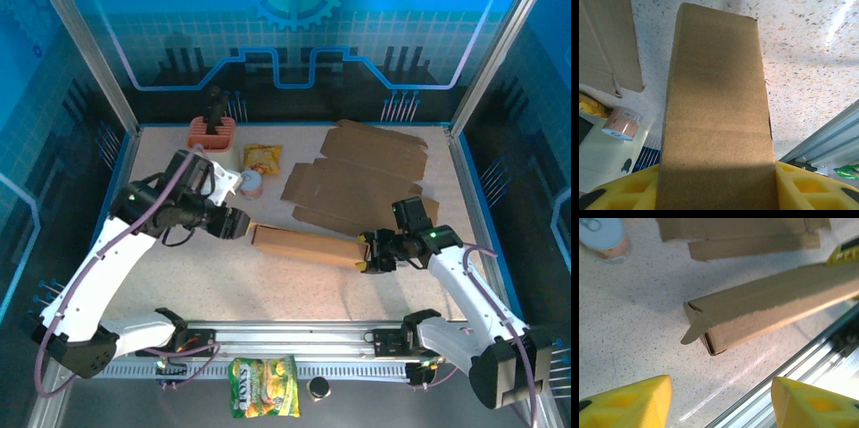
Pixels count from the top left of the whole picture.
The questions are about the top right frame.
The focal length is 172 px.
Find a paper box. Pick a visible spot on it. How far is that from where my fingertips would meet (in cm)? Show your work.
Where the fingertips would meet: at (722, 170), depth: about 9.3 cm
Paper box: at (717, 109), depth: about 7.7 cm
Forward = object depth - fingertip depth = 7.7 - 9.3 = -1.6 cm
Right of the fingertips: about -0.3 cm
Down from the fingertips: about -3.3 cm
Distance = sqrt(forward^2 + right^2 + down^2) = sqrt((-1.6)^2 + (-0.3)^2 + (-3.3)^2) = 3.7 cm
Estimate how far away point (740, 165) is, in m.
0.071
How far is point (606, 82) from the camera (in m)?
0.291
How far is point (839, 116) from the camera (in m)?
0.233
